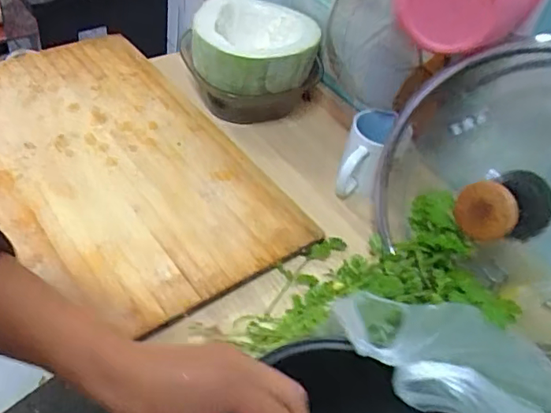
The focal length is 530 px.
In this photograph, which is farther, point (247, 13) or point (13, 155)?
point (247, 13)

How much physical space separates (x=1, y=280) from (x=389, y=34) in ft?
1.789

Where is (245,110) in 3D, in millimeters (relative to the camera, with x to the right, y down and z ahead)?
(-48, -150, 827)

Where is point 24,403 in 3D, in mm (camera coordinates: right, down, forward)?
(-585, 459, 1166)

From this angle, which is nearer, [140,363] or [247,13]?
[140,363]

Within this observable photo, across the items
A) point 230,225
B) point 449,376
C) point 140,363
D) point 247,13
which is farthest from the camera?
point 247,13

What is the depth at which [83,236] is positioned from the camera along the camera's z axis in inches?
24.15

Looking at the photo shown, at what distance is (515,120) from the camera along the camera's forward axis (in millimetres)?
675

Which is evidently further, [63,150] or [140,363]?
[63,150]

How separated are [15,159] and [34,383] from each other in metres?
0.704

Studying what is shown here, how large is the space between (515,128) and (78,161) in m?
0.564

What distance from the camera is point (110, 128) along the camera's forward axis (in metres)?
0.755

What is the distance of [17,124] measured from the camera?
0.726 meters

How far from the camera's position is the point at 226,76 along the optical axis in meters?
0.749

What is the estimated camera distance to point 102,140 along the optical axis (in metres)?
0.735

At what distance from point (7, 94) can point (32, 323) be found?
59.1cm

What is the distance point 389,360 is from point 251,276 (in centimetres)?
28.3

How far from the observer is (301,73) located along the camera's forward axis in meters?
0.797

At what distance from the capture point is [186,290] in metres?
0.592

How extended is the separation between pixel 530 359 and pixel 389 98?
486 millimetres

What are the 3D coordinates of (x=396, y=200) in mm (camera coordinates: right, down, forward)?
(173, -8, 790)

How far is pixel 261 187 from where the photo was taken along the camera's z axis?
72.8 centimetres

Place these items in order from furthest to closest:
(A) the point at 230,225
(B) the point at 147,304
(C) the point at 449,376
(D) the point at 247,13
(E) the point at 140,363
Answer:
(D) the point at 247,13 → (A) the point at 230,225 → (B) the point at 147,304 → (C) the point at 449,376 → (E) the point at 140,363
